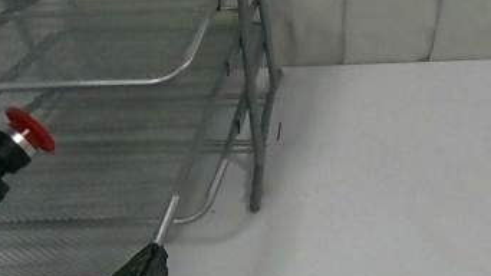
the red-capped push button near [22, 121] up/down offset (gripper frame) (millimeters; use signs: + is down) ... 121
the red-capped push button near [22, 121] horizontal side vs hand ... left
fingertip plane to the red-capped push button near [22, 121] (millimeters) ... 249
